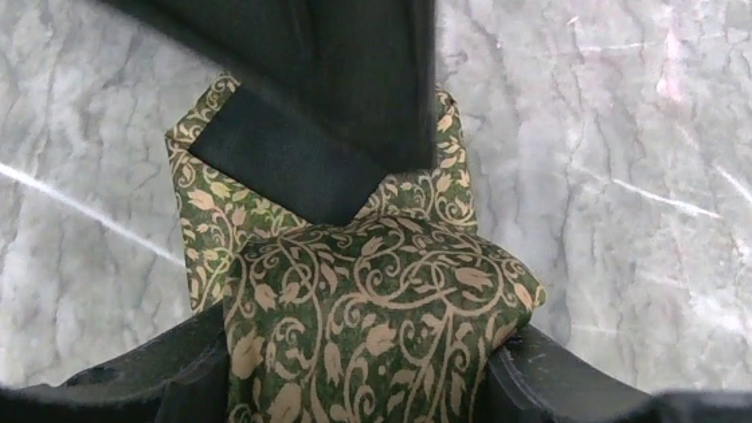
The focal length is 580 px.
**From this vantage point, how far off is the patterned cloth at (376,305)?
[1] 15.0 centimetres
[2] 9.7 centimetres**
[2]

